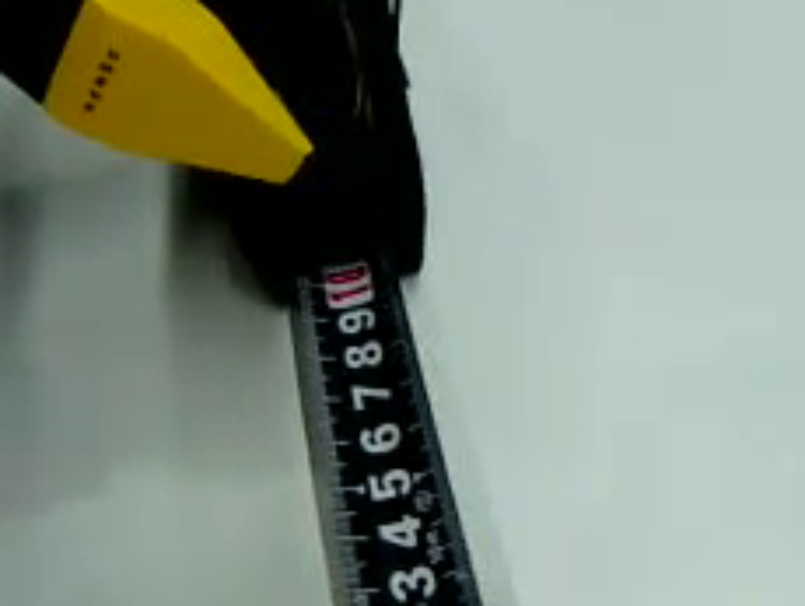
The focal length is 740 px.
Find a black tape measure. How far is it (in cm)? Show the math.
Location: (397, 551)
Endpoints: (325, 530), (450, 496)
Size in pixels = sqrt((450 - 325)^2 + (530 - 496)^2) = 130 px
Physical size: about 2.4 cm
Depth = focal length * physical size / size in pixels = 740 * 2.4 / 130 = 13.7 cm
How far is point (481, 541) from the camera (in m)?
0.14
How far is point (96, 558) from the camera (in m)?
0.14
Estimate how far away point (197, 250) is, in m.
0.19
